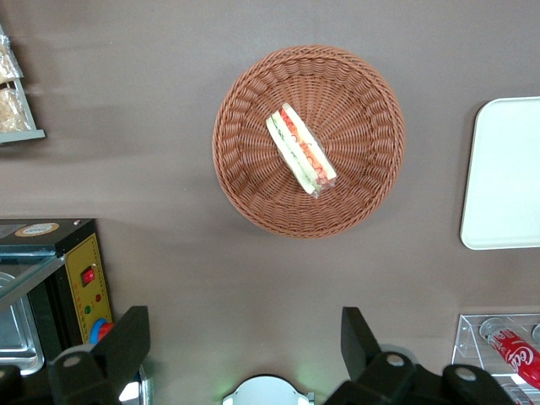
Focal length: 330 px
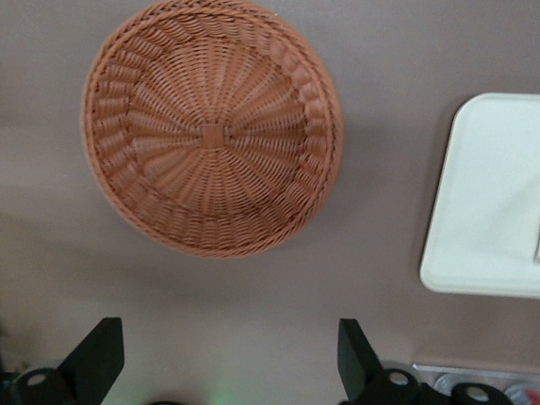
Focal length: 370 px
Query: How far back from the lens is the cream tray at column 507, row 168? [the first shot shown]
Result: Approximately 56.2 cm.
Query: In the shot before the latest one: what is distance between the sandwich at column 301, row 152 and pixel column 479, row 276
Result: Approximately 44.8 cm.
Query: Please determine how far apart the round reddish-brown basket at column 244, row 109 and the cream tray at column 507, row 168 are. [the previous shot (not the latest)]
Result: Approximately 46.0 cm.
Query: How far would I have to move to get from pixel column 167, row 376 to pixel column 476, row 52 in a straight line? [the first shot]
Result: Approximately 83.8 cm.
